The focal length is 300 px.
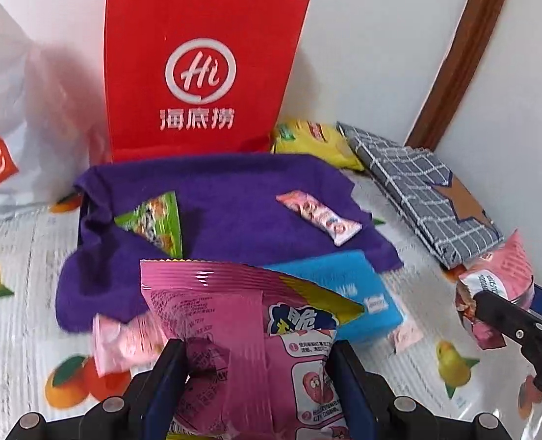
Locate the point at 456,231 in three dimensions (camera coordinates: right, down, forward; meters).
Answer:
(0.314, 0.008, 0.444)

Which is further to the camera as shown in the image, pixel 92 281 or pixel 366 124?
pixel 366 124

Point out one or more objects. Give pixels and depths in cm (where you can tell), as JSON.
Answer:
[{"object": "purple cloth", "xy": [224, 203], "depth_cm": 38.5}, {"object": "green candy pack", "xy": [158, 223], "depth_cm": 28.0}, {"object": "red paper bag", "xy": [200, 76], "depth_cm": 32.8}, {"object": "blue box", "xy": [352, 296]}, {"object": "magenta snack bag", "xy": [244, 345], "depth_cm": 9.4}, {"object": "small pink bar", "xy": [320, 218], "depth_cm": 36.5}]

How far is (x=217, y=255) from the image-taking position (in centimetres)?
31.6

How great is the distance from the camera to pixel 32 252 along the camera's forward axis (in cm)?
26.4

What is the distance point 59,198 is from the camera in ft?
1.066

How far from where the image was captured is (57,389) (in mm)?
174

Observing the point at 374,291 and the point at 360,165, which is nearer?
the point at 374,291

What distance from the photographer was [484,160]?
54.9 centimetres

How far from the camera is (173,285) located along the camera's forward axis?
0.111 meters

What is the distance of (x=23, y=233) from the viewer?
0.913 feet

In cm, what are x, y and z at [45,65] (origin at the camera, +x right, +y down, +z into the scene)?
(-26.0, -20.0, 25.1)

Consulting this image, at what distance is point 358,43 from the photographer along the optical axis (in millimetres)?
481

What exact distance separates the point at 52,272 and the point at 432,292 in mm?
461

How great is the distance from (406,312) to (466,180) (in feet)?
1.525

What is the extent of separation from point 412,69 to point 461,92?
0.139 m

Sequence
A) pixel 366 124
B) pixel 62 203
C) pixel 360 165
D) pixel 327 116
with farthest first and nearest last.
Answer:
1. pixel 366 124
2. pixel 327 116
3. pixel 360 165
4. pixel 62 203

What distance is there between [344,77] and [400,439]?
58.9 cm
